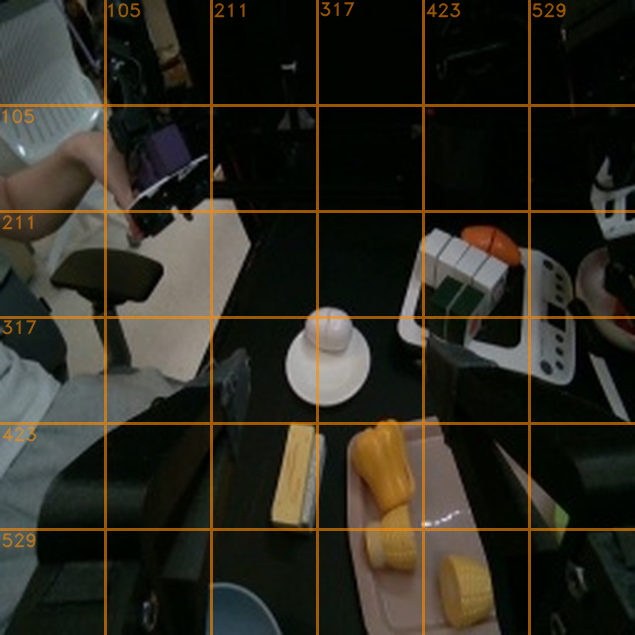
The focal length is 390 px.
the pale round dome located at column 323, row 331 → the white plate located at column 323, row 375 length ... 1.5 inches
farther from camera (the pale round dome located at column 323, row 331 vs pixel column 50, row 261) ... Pixel column 50, row 261
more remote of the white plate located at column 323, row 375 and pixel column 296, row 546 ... The white plate located at column 323, row 375
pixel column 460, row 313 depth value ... 15.5 inches
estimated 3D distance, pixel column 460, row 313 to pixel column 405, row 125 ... 15.5 inches
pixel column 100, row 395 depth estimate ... 23.8 inches
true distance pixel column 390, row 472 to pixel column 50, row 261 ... 74.0 inches
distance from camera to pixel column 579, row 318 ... 16.8 inches
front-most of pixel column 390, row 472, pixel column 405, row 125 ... Pixel column 390, row 472
